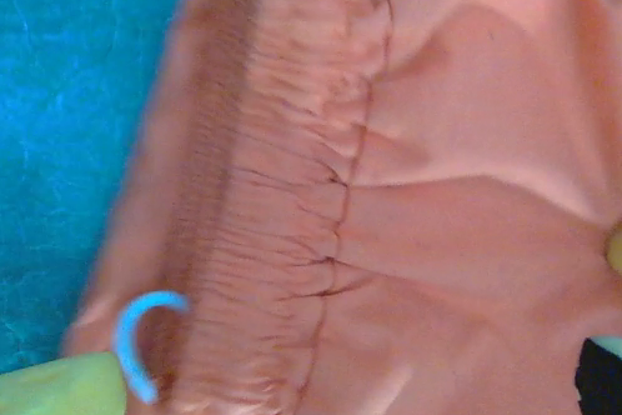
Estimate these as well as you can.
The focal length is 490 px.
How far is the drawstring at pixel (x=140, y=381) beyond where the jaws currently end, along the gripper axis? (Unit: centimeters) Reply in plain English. In the pointing direction, the distance still to close between the jaws and the drawstring at pixel (x=140, y=381) is 4.3cm.
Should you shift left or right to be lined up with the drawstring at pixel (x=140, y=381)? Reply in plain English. For alignment with the drawstring at pixel (x=140, y=381), the direction of travel is left.
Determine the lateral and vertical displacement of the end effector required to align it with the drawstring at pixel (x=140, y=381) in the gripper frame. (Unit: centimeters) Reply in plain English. To center the drawstring at pixel (x=140, y=381) on the tool axis, the gripper moves 6.6cm left and 5.3cm down.
